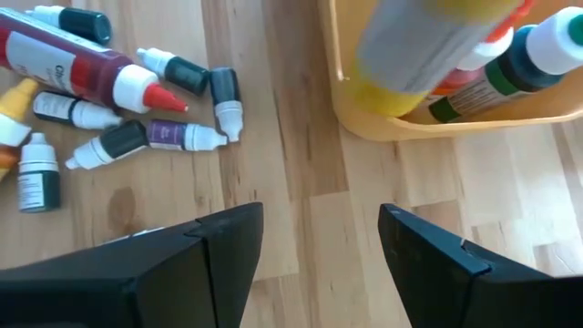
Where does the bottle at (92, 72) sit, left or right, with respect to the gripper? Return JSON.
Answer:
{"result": "left"}
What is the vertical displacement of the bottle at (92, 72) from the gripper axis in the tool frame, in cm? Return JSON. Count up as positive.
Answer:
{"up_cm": 4.6}
